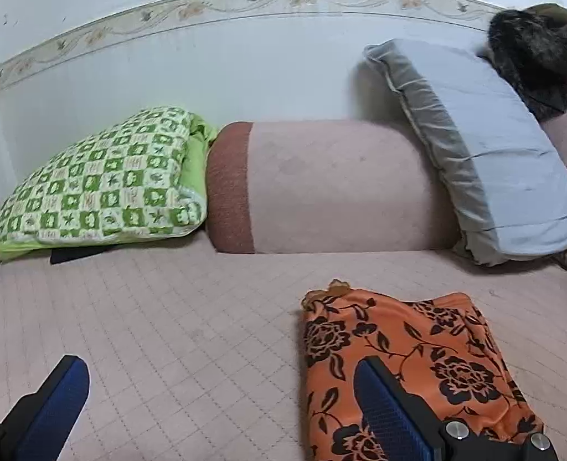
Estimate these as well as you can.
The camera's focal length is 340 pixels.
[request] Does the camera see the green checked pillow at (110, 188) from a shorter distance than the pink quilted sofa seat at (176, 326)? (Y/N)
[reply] N
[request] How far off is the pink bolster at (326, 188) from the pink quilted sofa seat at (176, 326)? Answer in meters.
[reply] Around 0.375 m, point to point.
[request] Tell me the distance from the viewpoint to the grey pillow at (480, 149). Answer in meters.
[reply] Around 0.534 m.
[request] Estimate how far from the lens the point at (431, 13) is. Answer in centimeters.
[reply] Roughly 72.3 cm from the viewpoint.
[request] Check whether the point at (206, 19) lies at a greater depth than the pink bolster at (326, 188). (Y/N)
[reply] Y
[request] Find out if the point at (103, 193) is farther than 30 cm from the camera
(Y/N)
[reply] Y
